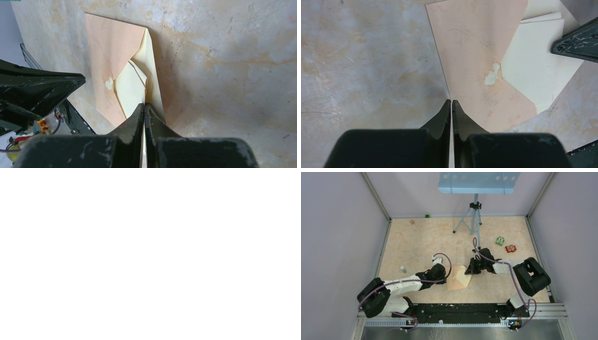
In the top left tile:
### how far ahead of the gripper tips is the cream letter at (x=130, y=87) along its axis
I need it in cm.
approx. 2.7 cm

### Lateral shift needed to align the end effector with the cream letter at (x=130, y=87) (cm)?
1.6 cm to the left

